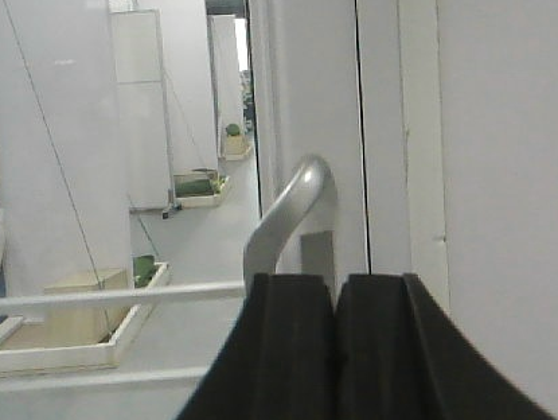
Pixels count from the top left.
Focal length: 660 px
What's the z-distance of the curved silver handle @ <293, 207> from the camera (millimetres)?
487 millimetres
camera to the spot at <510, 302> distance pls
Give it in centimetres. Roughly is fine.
54 centimetres
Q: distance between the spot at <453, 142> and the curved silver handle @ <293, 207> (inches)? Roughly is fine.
5 inches
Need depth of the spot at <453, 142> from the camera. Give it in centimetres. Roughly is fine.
51 centimetres
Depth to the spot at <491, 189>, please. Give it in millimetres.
518 millimetres
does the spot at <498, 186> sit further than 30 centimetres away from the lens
yes
